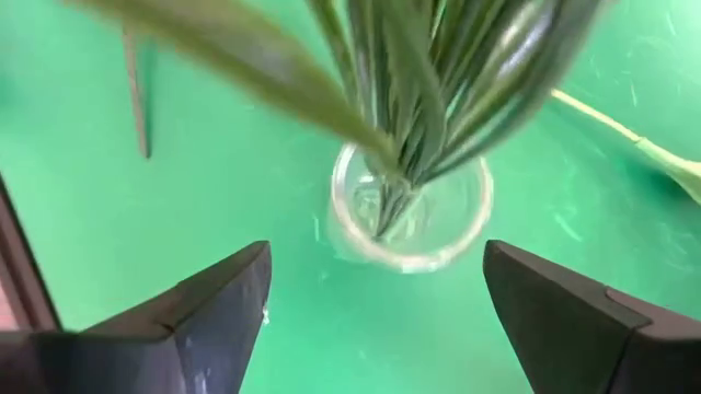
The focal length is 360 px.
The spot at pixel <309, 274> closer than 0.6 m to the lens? Yep.
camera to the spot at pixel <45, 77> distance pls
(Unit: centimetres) 25.3 cm.
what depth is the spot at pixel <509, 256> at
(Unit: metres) 0.097 m.
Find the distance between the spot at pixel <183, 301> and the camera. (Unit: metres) 0.065 m.
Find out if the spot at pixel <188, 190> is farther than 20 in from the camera Nope.
